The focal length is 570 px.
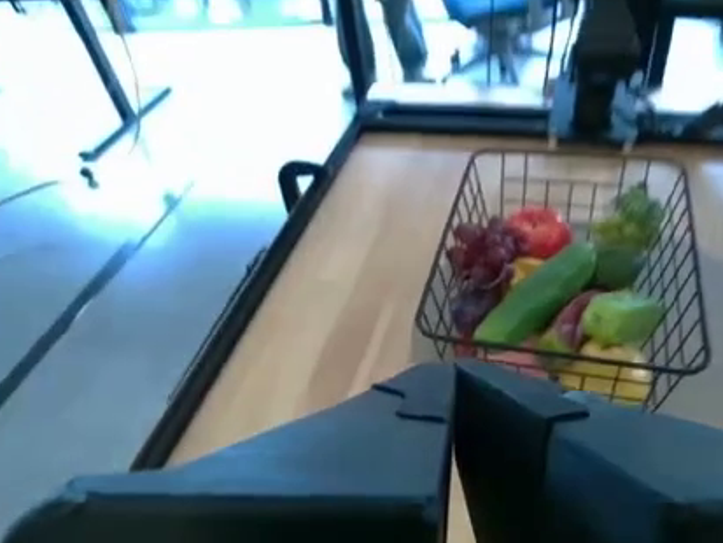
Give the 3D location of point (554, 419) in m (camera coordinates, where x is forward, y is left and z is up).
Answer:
(0.062, -0.022, -0.017)

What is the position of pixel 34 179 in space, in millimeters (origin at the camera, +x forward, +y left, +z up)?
(2836, 1572, 440)

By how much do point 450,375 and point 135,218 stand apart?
8.366 ft

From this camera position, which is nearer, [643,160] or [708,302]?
[708,302]

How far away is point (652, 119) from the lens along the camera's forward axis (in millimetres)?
798

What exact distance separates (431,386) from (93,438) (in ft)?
5.768

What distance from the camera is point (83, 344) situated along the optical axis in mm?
1898

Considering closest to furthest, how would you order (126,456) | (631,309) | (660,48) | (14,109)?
(631,309), (660,48), (126,456), (14,109)

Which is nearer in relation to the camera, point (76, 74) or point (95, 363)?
point (95, 363)

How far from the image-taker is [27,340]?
1.965 metres

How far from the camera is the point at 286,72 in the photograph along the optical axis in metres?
3.367

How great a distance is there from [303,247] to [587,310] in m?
0.402

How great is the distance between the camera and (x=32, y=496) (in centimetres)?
150.0

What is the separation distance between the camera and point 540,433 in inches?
2.49

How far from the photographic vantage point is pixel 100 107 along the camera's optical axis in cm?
336.6

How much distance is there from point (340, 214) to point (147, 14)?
3438 millimetres

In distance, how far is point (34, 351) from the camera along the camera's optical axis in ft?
6.307

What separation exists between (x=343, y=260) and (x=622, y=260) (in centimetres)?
33.7

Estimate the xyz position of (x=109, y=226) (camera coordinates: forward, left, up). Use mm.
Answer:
(2407, 1034, 181)

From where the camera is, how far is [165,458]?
0.543 metres

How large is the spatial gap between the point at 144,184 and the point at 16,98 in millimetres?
1652

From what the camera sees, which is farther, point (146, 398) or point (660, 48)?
point (146, 398)

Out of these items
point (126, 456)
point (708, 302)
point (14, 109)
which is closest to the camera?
point (708, 302)
